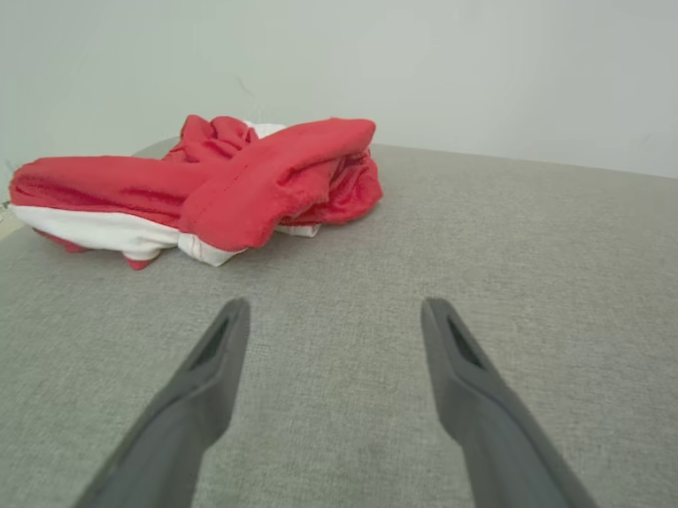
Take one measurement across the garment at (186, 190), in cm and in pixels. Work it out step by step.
True size ≈ 23.4 cm
Endpoints: (11, 199), (378, 182)
Size in the image = √((378 - 11)² + (199 - 182)²) = 367 px
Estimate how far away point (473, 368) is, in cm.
8.1
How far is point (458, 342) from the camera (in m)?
0.090
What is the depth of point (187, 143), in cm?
30.0
